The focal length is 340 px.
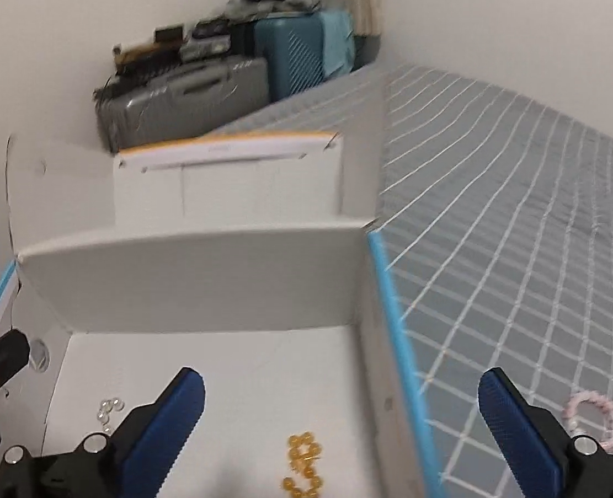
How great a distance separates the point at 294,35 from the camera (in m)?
0.867

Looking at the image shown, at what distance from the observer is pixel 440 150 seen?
2.163 ft

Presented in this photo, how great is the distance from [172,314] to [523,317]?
369mm

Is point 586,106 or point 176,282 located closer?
point 176,282

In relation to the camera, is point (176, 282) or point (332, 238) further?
point (176, 282)

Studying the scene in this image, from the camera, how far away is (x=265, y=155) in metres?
0.459

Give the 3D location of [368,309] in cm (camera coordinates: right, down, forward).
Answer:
(4.7, 4.6, 25.4)

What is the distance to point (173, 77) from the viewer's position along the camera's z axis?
2.396 ft

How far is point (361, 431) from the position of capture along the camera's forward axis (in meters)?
0.240

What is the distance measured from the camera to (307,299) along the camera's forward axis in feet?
0.956

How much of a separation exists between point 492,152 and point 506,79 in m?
0.479

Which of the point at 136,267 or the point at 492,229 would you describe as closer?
the point at 136,267

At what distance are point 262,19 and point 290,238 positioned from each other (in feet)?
2.960

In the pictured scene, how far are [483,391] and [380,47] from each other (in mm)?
1336

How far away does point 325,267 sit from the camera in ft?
0.878

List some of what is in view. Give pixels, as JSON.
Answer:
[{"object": "pale pink bead bracelet", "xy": [592, 416]}]

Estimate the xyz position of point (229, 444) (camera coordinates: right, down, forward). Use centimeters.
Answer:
(-6.6, 15.4, 23.6)

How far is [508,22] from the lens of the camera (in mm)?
769
